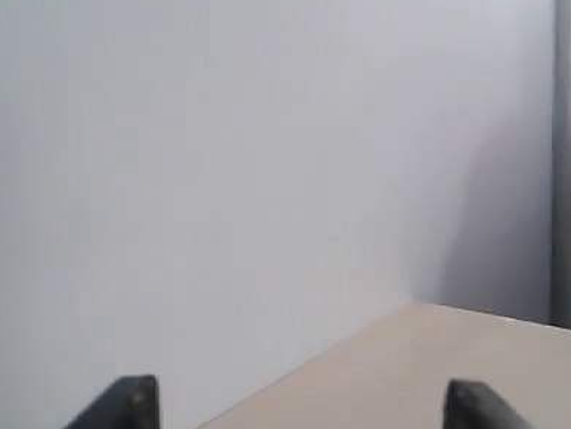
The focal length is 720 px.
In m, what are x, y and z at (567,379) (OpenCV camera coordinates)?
(0.302, 0.177, 0.773)

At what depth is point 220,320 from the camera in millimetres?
742

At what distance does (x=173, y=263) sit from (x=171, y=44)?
0.659 ft

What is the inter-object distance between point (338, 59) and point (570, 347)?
0.43 meters

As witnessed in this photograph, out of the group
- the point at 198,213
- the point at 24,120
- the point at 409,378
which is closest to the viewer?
the point at 24,120

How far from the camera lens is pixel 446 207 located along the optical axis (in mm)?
1085

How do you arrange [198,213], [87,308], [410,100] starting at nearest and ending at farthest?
[87,308], [198,213], [410,100]

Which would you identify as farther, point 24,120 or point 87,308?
point 87,308

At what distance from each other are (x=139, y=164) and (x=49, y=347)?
0.569 feet

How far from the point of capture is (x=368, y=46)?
900mm

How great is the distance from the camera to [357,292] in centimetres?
92.9

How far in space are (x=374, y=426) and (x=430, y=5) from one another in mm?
585

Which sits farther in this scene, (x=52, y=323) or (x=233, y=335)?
(x=233, y=335)

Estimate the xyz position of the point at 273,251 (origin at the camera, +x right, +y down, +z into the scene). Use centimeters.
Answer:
(-1.3, 4.1, 79.6)

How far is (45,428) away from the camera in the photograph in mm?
603

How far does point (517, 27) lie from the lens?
1.22 meters

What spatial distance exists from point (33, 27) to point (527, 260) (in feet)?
3.38

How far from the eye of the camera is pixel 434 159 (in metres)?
1.05

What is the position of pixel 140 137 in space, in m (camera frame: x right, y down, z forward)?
(-0.128, -0.068, 0.648)

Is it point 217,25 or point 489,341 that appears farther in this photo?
point 489,341

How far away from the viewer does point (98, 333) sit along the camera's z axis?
2.075 feet

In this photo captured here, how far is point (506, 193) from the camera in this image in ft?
4.09

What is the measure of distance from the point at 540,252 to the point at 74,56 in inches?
41.33
